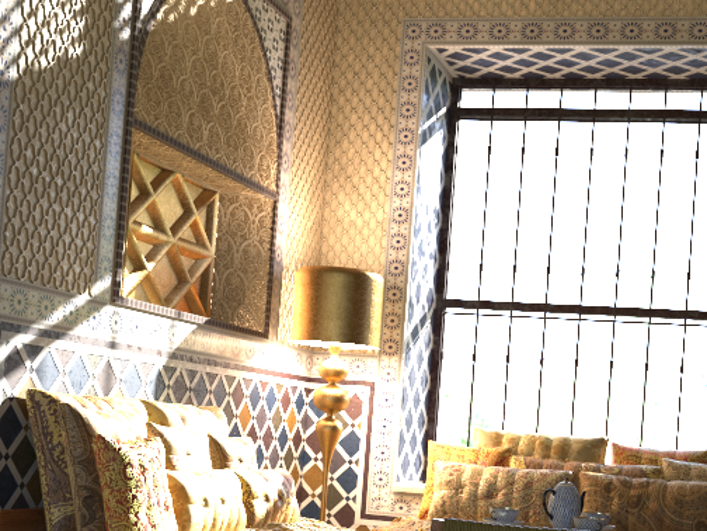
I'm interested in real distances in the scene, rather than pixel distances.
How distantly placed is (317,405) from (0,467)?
12.2 feet

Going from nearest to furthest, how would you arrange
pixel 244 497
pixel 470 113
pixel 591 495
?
pixel 244 497 → pixel 591 495 → pixel 470 113

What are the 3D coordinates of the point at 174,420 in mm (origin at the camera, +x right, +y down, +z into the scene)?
(-1184, 1035, 8370)

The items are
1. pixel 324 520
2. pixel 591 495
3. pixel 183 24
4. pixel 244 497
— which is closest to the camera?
pixel 244 497

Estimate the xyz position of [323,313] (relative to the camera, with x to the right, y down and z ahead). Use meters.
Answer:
(-0.24, 0.40, 10.18)

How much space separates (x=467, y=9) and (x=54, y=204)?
202 inches

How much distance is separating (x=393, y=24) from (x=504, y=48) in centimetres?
104

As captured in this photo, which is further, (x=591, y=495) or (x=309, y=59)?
(x=309, y=59)

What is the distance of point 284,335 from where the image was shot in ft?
35.3

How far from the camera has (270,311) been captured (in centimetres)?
1041

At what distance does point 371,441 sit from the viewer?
11076 mm

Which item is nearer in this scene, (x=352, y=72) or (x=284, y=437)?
(x=284, y=437)

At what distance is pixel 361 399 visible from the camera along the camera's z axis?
1117 centimetres

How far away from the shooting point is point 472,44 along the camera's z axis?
1132 cm

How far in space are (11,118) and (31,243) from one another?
2.25 ft

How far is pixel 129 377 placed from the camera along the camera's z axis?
8.32 meters

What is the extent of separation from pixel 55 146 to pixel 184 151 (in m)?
1.56

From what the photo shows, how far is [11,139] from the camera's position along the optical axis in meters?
7.13

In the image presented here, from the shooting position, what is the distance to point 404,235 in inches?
443

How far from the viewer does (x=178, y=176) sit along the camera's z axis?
9.50 m

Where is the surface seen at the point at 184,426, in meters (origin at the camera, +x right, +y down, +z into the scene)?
(-1.13, 1.09, 8.47)

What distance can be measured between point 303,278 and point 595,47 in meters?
3.29

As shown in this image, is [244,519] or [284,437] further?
[284,437]
